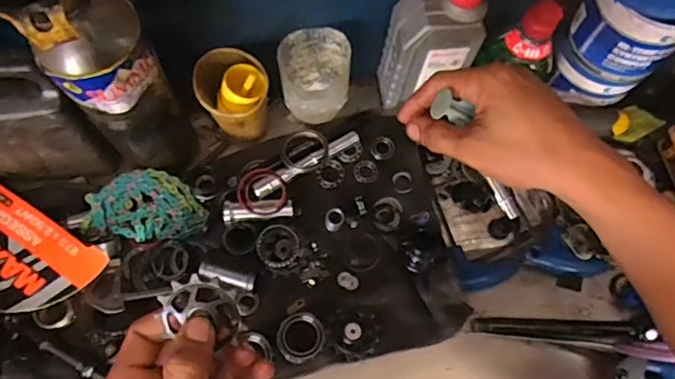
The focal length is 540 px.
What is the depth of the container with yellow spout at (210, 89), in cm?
55.0
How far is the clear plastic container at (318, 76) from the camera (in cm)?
57.2
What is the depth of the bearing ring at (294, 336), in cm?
50.2
